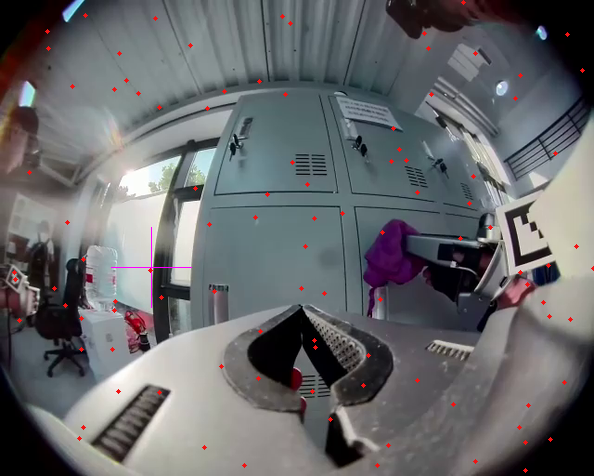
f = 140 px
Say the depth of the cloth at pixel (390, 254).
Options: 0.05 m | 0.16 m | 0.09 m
0.16 m
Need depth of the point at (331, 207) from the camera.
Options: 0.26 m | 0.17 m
0.26 m
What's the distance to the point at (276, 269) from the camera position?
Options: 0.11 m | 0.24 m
0.24 m
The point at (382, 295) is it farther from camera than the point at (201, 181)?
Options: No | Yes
No
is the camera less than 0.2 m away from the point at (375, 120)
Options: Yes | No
No
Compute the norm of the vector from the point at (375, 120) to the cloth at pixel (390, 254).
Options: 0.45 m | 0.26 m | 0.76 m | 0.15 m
0.45 m
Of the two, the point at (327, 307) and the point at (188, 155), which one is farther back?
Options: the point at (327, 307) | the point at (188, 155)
the point at (188, 155)
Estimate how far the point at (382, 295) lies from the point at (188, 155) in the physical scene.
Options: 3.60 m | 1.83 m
1.83 m
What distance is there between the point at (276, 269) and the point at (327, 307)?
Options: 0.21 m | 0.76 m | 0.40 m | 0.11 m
0.11 m
